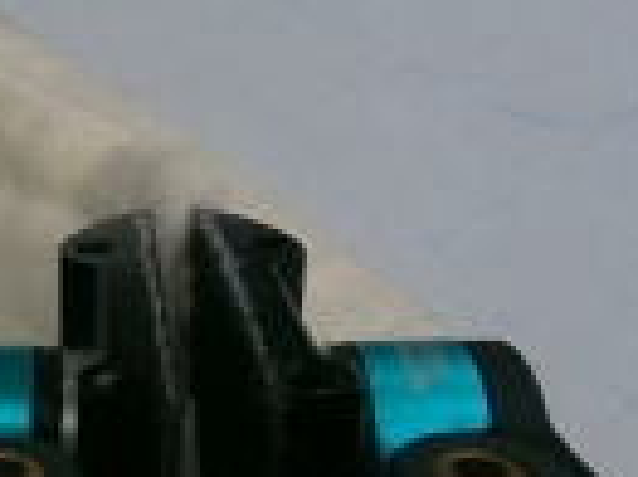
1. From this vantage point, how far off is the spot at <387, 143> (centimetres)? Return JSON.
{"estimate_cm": 23.5}
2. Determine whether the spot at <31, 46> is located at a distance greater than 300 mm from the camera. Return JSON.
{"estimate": false}
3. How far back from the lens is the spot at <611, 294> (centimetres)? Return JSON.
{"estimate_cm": 21.9}
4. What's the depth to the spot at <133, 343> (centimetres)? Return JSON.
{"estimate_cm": 8.3}
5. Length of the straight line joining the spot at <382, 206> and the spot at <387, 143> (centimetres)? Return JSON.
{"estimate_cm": 1.9}
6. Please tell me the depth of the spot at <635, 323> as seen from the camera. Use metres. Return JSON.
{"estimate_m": 0.215}
